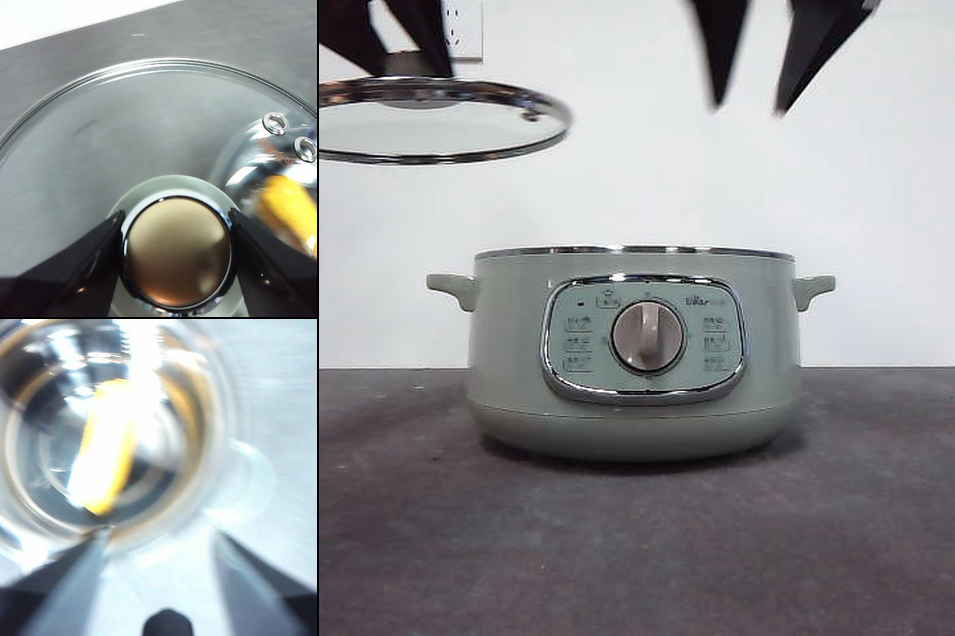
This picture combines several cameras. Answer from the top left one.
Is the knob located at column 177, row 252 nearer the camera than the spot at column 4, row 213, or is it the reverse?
the knob located at column 177, row 252
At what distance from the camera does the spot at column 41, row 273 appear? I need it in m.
0.082 m
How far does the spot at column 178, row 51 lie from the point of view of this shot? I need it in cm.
53.9 cm
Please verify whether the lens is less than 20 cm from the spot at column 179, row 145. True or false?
false
